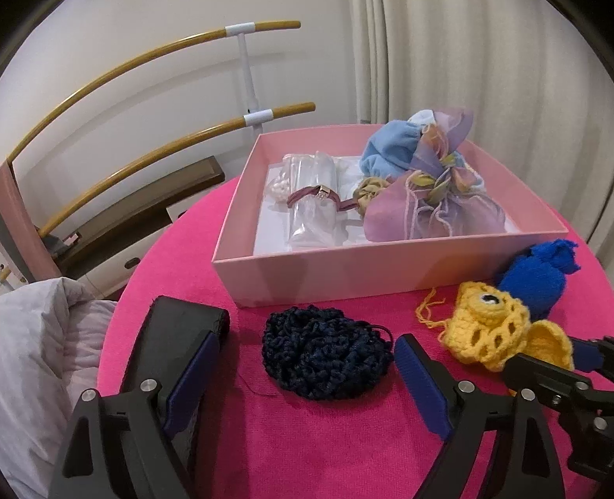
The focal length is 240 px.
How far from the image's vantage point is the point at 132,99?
80.0cm

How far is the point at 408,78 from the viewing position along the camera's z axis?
37.87 inches

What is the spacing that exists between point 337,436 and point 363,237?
14.4 centimetres

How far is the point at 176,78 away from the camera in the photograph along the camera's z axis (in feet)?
2.808

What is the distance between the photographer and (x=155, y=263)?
0.683ft

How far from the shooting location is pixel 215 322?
0.139 m

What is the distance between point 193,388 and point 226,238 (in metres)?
0.098

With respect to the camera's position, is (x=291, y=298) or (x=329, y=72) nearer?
(x=291, y=298)

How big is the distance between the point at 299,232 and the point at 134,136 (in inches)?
49.18

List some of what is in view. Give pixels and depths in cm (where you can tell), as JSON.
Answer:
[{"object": "curtain", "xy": [481, 54]}, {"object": "pastel organza bow", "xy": [434, 202]}, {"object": "purple hair tie", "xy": [304, 192]}, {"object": "light blue cloth", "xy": [390, 148]}, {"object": "pink box", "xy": [344, 265]}, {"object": "pink tabletop", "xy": [305, 445], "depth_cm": 9.5}]

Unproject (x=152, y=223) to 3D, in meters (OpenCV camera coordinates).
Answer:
(-0.734, -0.136, 1.013)

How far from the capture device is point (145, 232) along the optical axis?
99.5cm

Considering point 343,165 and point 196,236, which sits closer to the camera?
point 196,236

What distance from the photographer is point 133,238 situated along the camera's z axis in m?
0.974

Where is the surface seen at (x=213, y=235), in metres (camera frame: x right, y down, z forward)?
(-0.088, -0.014, 0.224)

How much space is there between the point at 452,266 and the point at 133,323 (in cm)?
24.3

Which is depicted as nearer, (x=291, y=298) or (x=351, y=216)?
(x=291, y=298)

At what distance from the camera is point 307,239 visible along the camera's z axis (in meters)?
0.198
